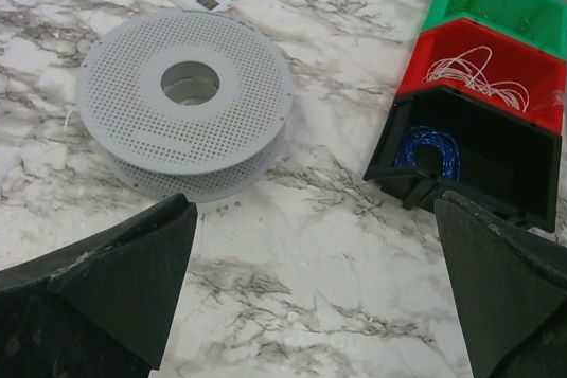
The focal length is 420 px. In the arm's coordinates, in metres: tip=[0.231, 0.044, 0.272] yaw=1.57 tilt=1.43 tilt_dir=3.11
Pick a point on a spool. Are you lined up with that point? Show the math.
Spool: pixel (185, 91)
Going straight down, the gripper lands at: (266, 323)
Error right in the picture: about -0.102 m
Error up in the picture: about 0.219 m
Picture right, in the arm's axes = (cos(yaw), sin(yaw)) = (cos(1.57), sin(1.57)) = (0.001, 1.000)
Picture up, in the arm's axes = (-sin(yaw), cos(yaw)) = (-1.000, 0.001)
Move = error right * picture right + error up * picture up = -0.102 * (0.001, 1.000) + 0.219 * (-1.000, 0.001) = (-0.219, -0.102) m
New position = tip + move = (0.231, 0.044) + (-0.219, -0.102) = (0.012, -0.058) m
Length of the move = sqrt((-0.219)^2 + (-0.102)^2) = 0.242 m
Lined up (within 0.02 m)? 0.242 >= 0.02, so no
